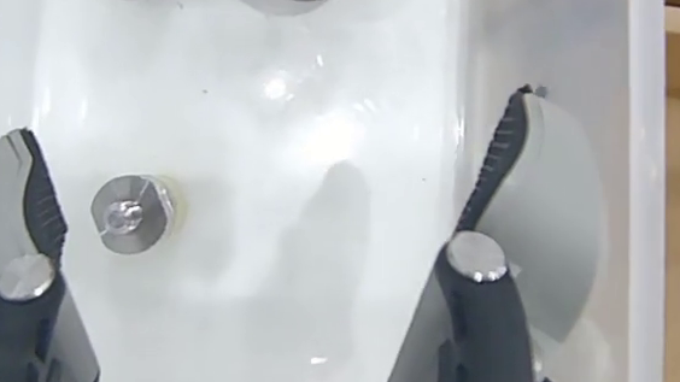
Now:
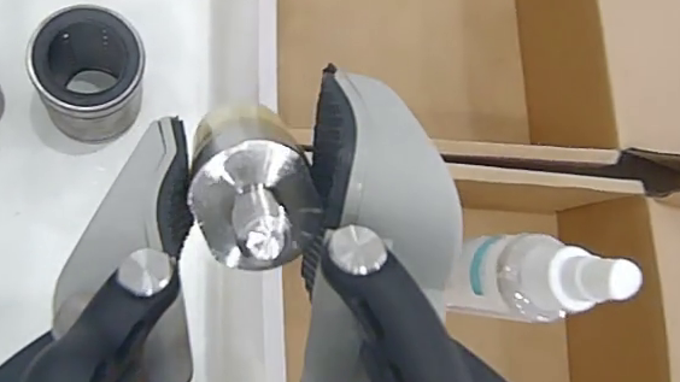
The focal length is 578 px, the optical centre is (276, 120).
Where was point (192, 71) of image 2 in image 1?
out of view
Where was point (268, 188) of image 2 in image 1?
moved
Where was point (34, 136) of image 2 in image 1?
out of view
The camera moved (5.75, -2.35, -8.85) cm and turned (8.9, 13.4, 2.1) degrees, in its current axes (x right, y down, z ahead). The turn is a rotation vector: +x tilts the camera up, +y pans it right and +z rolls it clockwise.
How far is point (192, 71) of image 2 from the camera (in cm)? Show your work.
Match in image 1: out of view, so can't triangulate
Depth by eye ≈ 34.3 cm
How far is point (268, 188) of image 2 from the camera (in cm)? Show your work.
Match in image 1: it moved, so can't triangulate
Depth by eye ≈ 11.2 cm
